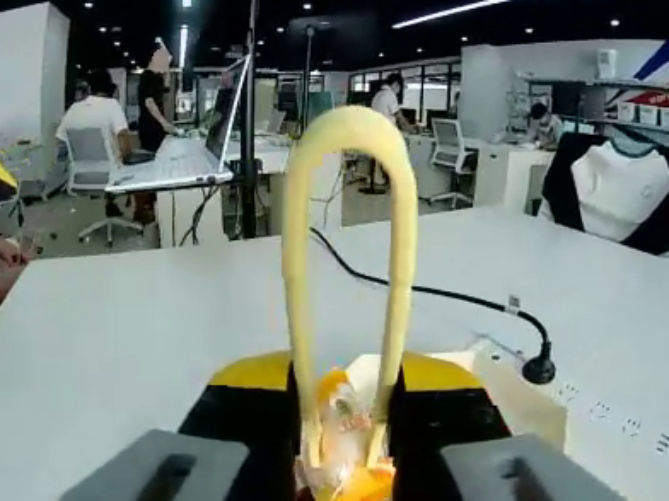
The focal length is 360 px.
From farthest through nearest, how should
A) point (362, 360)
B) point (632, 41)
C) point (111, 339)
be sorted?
point (632, 41), point (111, 339), point (362, 360)

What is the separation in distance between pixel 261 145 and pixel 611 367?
7.192 feet

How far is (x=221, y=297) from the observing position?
472 mm

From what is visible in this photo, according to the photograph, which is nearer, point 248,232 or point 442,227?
point 442,227

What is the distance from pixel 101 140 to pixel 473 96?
5370 mm

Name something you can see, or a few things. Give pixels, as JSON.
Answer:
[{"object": "cable", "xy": [436, 293]}, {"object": "orange-wrapped snack", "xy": [347, 459]}]

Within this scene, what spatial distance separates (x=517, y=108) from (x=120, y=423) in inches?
232.56

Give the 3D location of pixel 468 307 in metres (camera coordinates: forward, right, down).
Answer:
(0.460, 0.179, 0.082)

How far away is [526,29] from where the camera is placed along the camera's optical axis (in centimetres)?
412.4

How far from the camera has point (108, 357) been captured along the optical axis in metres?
0.318

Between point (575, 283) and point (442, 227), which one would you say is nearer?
point (575, 283)

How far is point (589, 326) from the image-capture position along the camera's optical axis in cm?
38.4

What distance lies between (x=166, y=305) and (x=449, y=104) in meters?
5.814

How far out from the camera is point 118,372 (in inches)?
11.88

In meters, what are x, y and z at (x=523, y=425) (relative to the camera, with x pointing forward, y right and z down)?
(0.248, 0.154, 0.155)

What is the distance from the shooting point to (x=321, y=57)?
5.756 ft

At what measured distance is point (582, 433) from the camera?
230 millimetres

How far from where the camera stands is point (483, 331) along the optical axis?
40.5 centimetres
